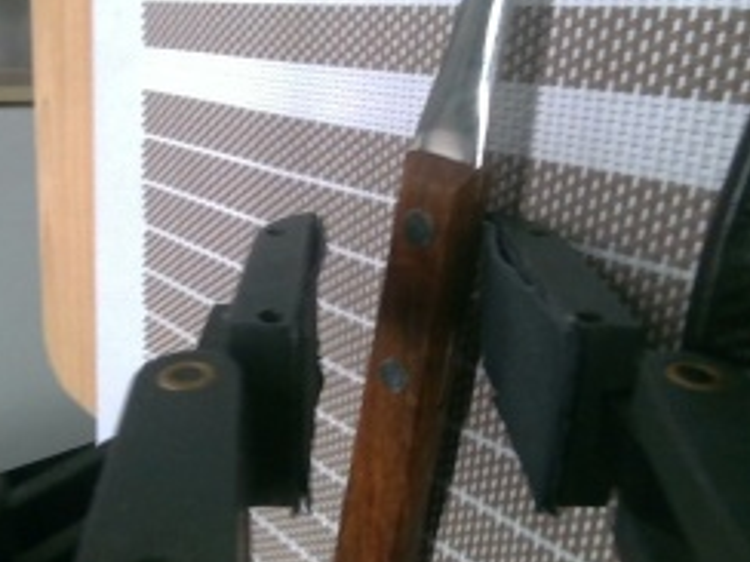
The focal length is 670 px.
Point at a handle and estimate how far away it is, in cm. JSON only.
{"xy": [441, 195], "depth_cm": 8.9}
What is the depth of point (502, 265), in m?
0.08
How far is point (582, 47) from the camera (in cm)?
9.6
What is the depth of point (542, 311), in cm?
7.2
